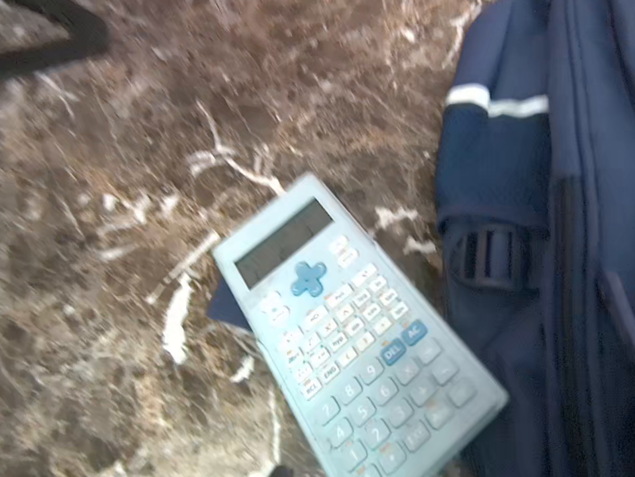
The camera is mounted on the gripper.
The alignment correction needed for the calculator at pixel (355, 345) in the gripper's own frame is 0.3 cm to the left and 3.7 cm down.
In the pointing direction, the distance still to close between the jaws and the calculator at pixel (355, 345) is 8.0 cm.
